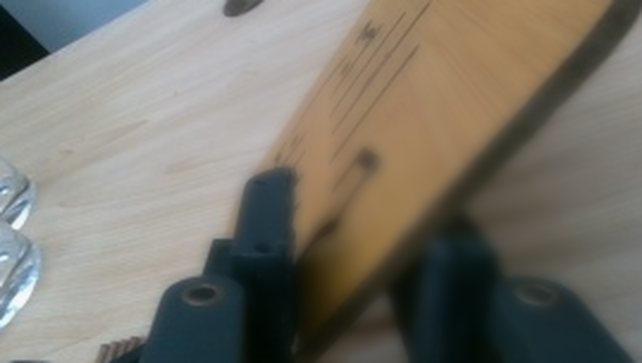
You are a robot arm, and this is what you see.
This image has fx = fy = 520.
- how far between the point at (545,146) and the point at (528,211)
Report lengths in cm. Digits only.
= 2.5
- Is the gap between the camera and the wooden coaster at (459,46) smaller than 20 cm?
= Yes
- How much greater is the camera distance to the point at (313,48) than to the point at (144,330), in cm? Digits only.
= 6.7
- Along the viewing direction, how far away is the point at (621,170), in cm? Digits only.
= 15.7
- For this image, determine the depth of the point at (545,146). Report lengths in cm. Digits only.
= 17.4
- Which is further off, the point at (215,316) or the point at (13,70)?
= point at (13,70)
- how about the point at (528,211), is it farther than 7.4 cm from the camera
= Yes
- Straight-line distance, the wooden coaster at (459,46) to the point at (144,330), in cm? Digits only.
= 18.1
